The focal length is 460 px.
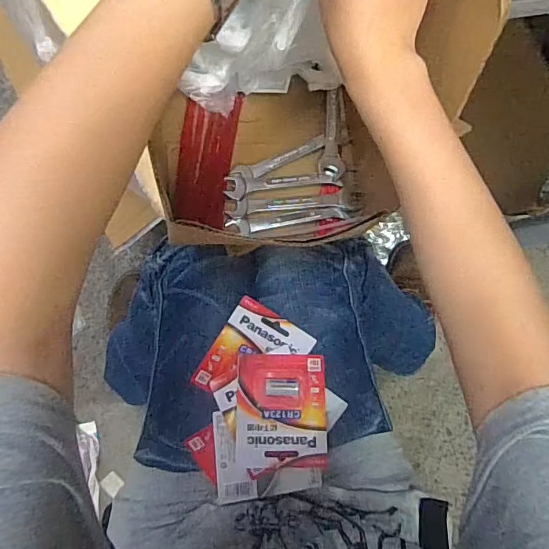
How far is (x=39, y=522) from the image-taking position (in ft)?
0.596

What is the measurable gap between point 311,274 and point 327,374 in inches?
4.31

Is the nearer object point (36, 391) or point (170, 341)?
point (36, 391)

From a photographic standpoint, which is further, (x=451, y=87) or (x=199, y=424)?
(x=199, y=424)

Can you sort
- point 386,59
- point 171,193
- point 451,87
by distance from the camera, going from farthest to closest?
point 171,193 → point 451,87 → point 386,59

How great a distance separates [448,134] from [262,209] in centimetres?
20.5

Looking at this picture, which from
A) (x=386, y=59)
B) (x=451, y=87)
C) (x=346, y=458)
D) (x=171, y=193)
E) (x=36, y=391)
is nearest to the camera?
(x=36, y=391)

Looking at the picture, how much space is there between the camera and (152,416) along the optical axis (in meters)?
0.520

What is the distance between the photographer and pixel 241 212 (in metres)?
0.454

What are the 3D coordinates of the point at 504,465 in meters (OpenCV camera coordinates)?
(0.134, 0.112, 0.266)

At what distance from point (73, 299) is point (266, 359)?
291mm

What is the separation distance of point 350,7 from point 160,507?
1.636ft

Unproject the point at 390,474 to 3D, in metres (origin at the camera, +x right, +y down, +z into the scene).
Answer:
(0.131, 0.226, 0.515)

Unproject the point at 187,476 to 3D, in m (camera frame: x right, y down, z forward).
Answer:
(-0.094, 0.219, 0.494)

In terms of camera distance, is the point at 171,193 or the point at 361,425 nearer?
the point at 171,193

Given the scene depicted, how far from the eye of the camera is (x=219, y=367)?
0.488m

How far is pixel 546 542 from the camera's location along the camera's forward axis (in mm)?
236

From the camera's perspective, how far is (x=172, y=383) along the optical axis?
506 millimetres

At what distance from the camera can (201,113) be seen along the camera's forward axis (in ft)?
1.511

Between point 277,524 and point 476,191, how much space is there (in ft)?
1.159

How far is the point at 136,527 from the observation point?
49.9 cm

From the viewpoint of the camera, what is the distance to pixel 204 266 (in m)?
0.506

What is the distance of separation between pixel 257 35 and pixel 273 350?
30.1 cm
